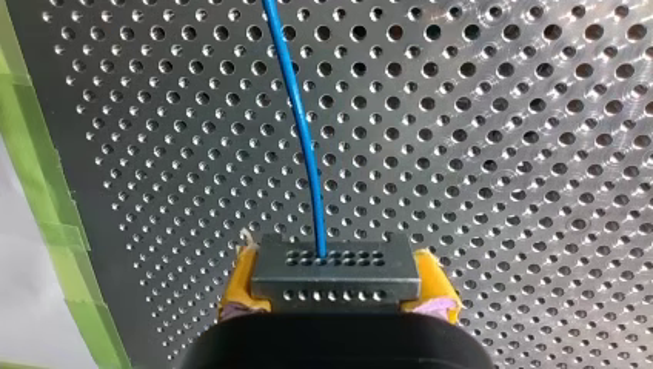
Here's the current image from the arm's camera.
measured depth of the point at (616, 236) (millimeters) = 301
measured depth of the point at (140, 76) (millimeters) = 296
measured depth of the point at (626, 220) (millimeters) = 294
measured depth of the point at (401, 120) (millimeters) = 283
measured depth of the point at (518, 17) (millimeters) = 240
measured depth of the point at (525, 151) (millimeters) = 280
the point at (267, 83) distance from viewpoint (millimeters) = 284
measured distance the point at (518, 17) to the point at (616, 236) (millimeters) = 159
